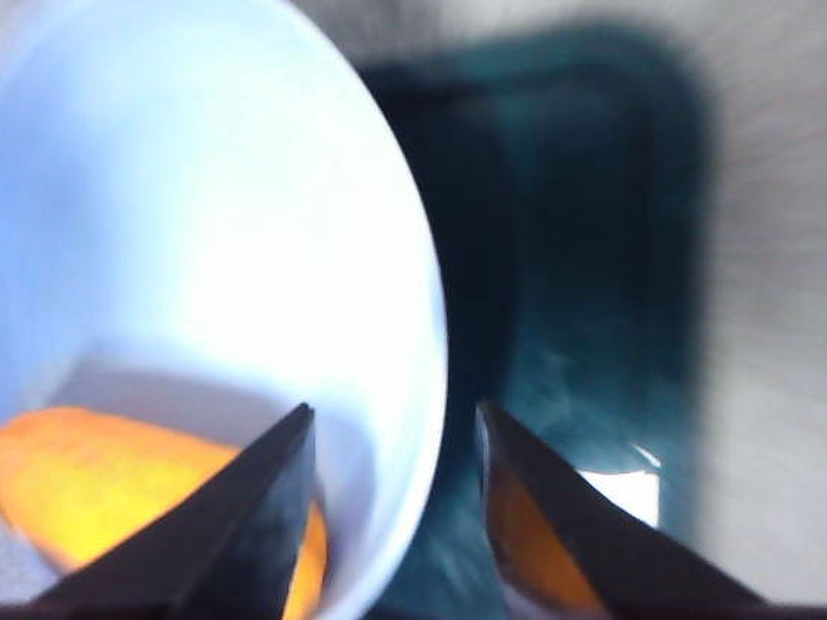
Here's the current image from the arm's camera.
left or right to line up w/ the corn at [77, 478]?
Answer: Left.
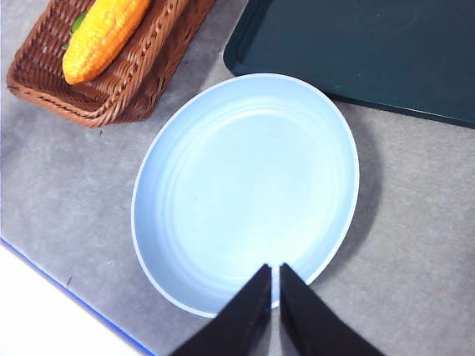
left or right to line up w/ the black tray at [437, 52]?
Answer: Right.
